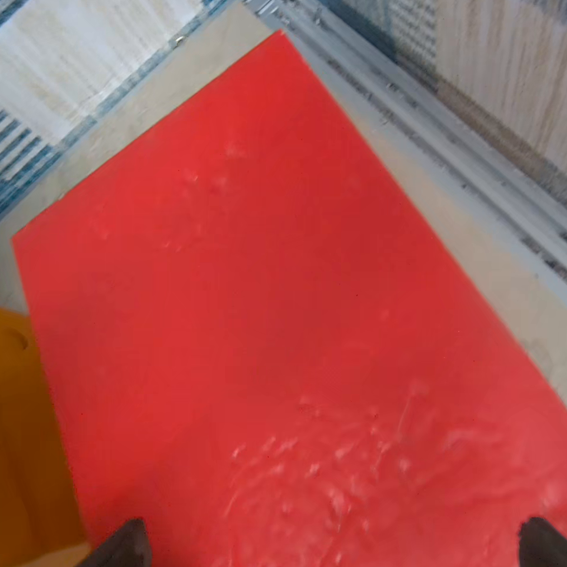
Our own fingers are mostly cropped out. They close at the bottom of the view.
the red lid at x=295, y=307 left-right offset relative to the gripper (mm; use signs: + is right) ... -24
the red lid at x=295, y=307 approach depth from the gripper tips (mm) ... 144
